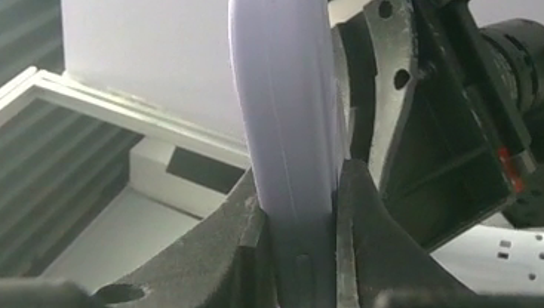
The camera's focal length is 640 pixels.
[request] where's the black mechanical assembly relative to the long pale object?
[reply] The black mechanical assembly is just to the right of the long pale object.
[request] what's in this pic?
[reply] A close-up of dark gripper jaws holding a long, pale lavender-white object, with black mechanical parts on the right and white panels and a frame in the background.
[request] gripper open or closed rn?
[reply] It's closed around a pale, smooth object.
[request] distance from camera to the spot at [291, 77]? Round it.
[reply] It's 9 cm away.
